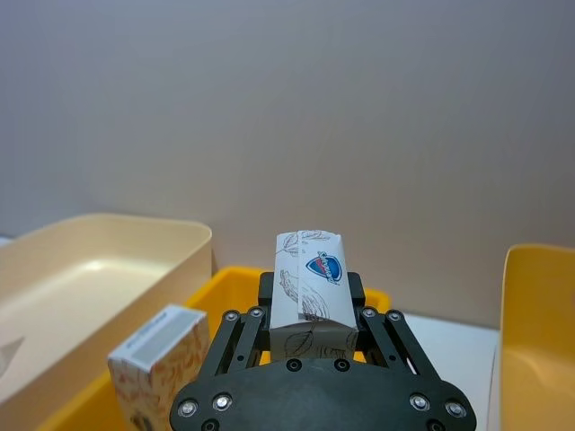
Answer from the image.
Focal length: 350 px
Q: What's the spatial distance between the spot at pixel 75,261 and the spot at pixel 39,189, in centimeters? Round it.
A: 18 centimeters
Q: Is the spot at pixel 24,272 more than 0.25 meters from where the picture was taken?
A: yep
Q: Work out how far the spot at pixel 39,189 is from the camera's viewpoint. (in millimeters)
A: 600 millimeters
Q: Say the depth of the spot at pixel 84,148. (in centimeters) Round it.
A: 53 centimeters
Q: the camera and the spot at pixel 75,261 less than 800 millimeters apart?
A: yep
